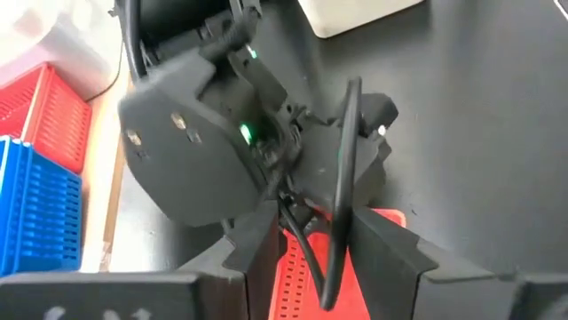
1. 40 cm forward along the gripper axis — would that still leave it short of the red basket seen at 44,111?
Nope.
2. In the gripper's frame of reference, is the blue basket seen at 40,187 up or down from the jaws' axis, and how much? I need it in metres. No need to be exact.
The gripper should go 0.05 m down.
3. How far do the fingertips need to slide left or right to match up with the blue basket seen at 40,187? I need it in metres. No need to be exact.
Looks like 0.22 m left.
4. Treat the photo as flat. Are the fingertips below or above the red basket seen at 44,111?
In the photo, the fingertips are below the red basket seen at 44,111.
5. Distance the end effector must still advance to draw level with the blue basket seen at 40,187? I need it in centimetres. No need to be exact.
It's 12 cm.
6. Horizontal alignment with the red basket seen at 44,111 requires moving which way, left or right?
I'd say left.
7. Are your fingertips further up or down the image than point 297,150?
In the image, the fingertips appear further down.
